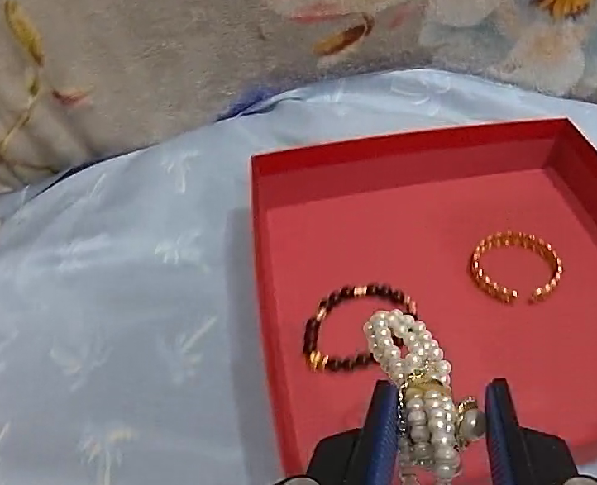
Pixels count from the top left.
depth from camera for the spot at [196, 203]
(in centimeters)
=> 40.5 cm
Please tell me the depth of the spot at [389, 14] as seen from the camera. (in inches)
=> 15.5 in
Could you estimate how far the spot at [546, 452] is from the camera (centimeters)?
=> 7.8 cm
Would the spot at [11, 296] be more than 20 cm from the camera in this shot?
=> Yep
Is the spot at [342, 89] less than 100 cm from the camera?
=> Yep
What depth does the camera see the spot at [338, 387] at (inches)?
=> 10.4 in
